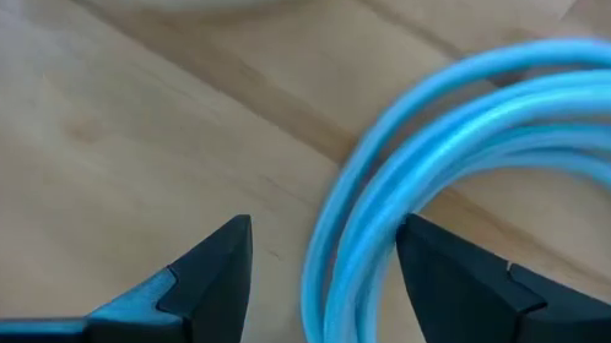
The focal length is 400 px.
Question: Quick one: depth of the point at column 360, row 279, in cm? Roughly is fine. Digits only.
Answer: 11

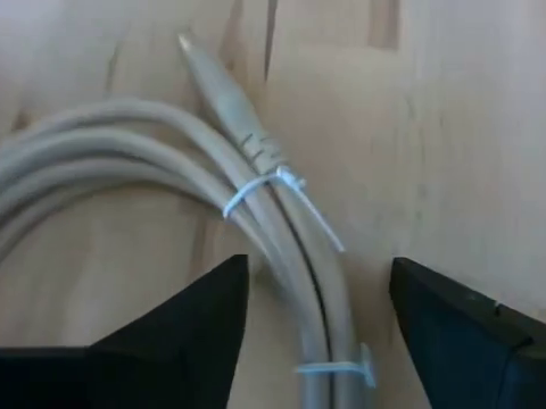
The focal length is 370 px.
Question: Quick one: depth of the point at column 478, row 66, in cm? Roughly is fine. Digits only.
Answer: 12

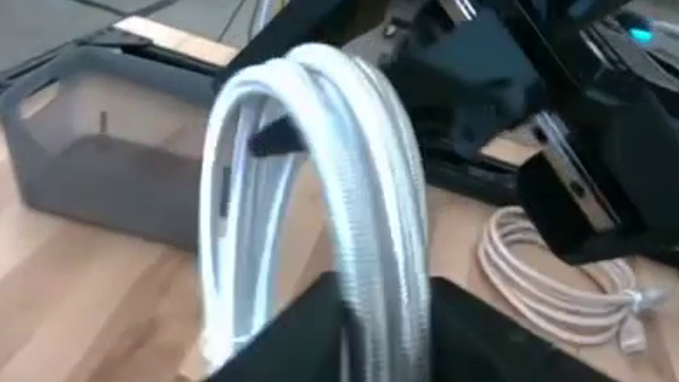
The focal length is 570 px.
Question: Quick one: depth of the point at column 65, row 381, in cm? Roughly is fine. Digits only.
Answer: 31

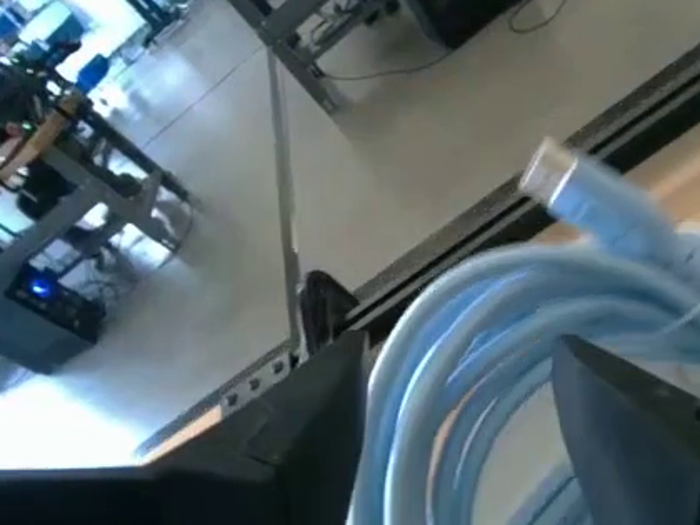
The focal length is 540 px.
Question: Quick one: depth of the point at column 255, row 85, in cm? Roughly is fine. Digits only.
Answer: 395

